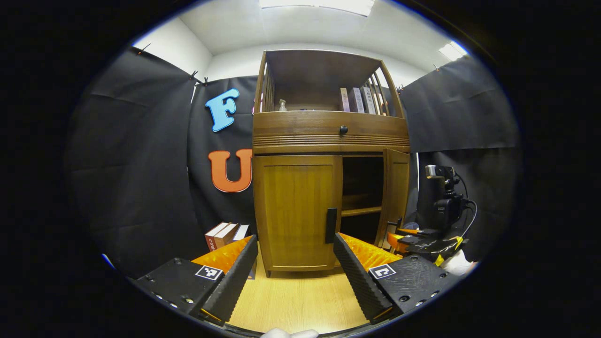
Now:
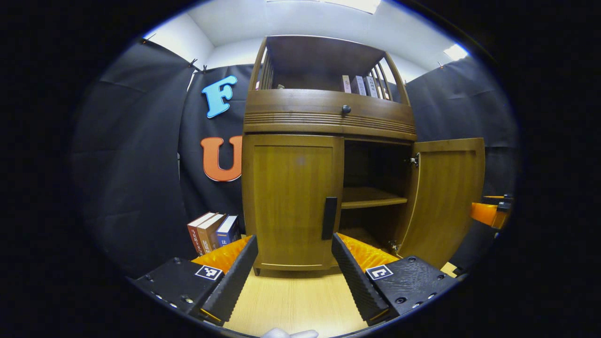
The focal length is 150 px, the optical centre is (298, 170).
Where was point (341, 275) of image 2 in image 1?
[343, 274]
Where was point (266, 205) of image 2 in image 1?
[276, 216]
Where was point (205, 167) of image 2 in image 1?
[214, 179]
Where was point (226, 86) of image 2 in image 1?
[229, 100]
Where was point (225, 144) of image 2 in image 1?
[232, 157]
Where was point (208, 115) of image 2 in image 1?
[214, 129]
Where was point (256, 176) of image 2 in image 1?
[266, 192]
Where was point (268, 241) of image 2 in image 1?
[278, 247]
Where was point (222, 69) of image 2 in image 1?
[223, 81]
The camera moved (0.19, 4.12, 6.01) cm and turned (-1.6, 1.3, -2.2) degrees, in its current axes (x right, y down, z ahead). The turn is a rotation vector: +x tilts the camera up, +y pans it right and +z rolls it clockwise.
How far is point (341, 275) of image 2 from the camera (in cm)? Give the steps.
In image 1: (343, 274)
Lens distortion: too large to triangulate
Depth ≈ 44.1 cm
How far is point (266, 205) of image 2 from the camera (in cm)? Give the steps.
In image 1: (276, 216)
Lens distortion: too large to triangulate
Depth ≈ 38.5 cm
